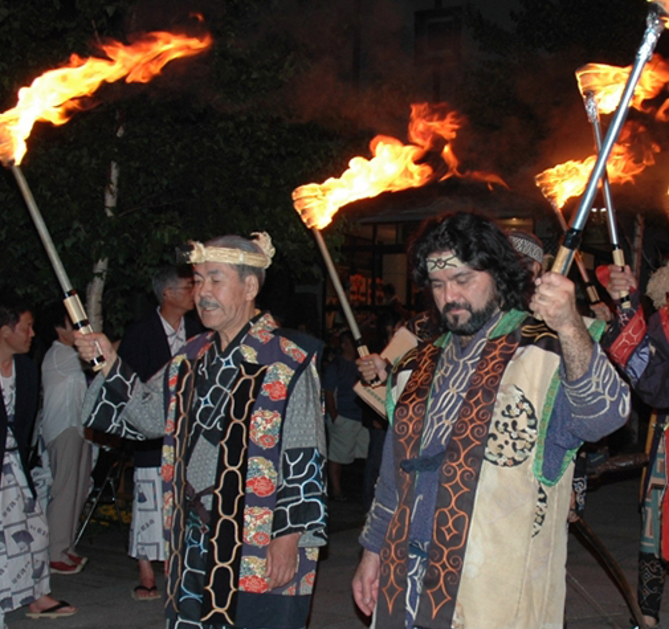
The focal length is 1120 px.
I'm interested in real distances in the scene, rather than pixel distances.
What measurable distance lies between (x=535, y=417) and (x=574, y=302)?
1.32 feet

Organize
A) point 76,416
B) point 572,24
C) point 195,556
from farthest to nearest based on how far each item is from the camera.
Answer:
point 572,24 > point 76,416 > point 195,556

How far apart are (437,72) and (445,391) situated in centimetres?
1601

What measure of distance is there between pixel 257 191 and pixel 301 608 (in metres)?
5.37

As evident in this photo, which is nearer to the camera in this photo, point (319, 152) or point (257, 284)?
point (257, 284)

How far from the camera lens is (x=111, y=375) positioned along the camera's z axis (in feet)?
13.8

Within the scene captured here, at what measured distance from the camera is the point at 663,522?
4.39 metres

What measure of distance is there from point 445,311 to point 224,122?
561cm

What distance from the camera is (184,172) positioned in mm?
8991

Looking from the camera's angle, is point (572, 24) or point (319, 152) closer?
point (319, 152)

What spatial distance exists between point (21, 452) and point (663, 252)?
13092 mm

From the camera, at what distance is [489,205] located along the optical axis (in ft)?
57.5

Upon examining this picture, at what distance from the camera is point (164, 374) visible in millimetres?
4250

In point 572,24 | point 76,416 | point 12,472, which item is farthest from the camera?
point 572,24

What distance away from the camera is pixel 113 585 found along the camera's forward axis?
7.59 meters

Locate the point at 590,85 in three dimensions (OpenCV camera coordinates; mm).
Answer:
(994, -890, 4373)

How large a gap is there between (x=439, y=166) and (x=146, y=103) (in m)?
8.30

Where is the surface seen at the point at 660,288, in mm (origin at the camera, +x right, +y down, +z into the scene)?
(2071, -169, 7073)

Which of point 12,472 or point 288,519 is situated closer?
point 288,519

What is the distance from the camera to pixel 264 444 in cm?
391

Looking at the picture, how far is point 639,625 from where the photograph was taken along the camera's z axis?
563 centimetres

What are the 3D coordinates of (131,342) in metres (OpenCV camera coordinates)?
(-1.27, 0.18, 7.15)

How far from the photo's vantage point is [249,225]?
894 centimetres
